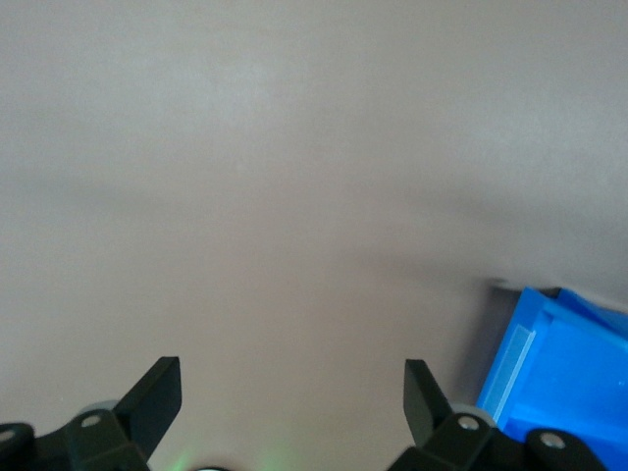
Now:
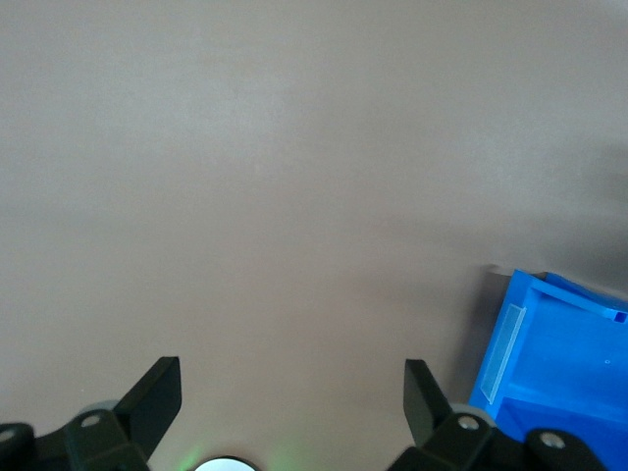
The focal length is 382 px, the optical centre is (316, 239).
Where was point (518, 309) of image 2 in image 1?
[526, 332]
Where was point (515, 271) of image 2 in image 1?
[525, 288]
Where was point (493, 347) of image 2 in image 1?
[496, 368]
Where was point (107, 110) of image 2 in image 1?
[72, 103]
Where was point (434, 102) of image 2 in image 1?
[440, 96]
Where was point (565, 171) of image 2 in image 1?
[588, 176]
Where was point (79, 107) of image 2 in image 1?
[41, 99]
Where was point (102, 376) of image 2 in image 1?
[82, 385]
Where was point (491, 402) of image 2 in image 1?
hidden
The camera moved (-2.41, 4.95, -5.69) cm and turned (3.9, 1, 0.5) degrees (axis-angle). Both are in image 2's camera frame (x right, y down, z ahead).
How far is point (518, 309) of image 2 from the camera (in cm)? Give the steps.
Same point in image 1: (526, 332)
Lens distortion: small
Without the rotation = (526, 332) rotated by (-3.9, -1, -0.5) degrees = (522, 357)
Parallax in y = 357 − 309 = 48 px
Pixels from centre = 357 − 239 = 118 px
Depth = (focal length × move down − pixels from centre × move ahead) / parallax = (382 × 4.95 − 118 × (-5.69)) / 48 = (1890.9 − (-671.42)) / 48 = 2562.32 / 48 = 53.4 cm
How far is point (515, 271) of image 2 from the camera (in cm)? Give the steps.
Same point in image 1: (525, 288)
Lens distortion: small
Without the rotation = (525, 288) rotated by (-3.9, -1, -0.5) degrees = (519, 312)
Parallax in y = 312 − 271 = 41 px
Pixels from centre = 312 − 239 = 73 px
Depth = (focal length × move down − pixels from centre × move ahead) / parallax = (382 × 4.95 − 73 × (-5.69)) / 41 = (1890.9 − (-415.37)) / 41 = 2306.27 / 41 = 56.3 cm
